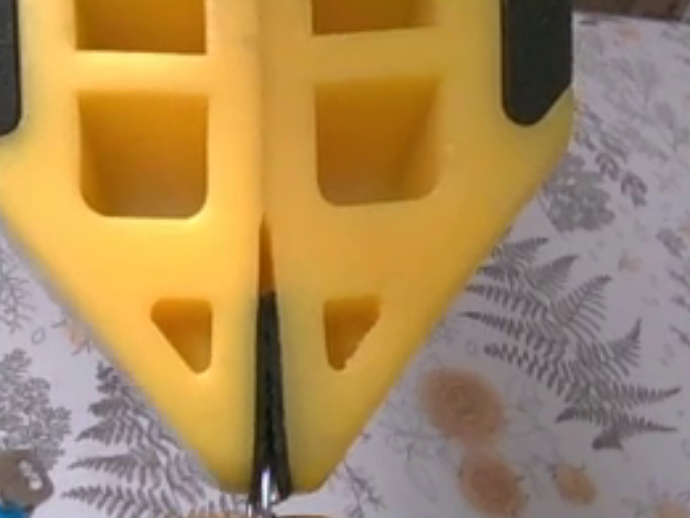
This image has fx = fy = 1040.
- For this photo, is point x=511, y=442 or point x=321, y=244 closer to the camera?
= point x=321, y=244
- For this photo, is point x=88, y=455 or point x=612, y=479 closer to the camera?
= point x=88, y=455
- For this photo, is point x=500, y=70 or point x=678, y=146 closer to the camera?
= point x=500, y=70
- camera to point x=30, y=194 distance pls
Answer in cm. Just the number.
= 8.0
